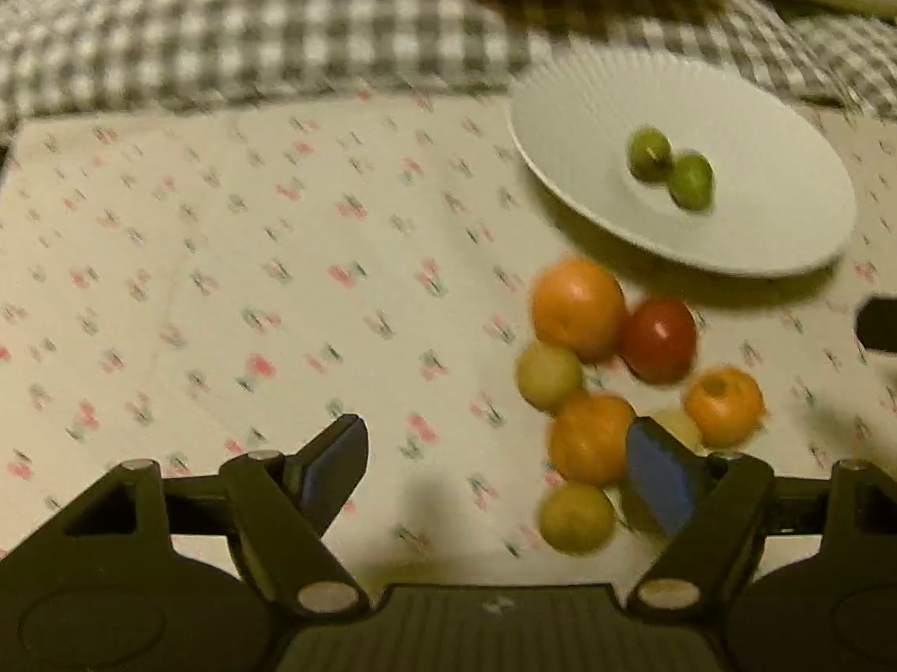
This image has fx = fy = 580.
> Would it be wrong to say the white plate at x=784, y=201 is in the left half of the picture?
Yes.
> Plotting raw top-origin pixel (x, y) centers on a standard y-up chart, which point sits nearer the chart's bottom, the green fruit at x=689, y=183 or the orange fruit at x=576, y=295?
The green fruit.
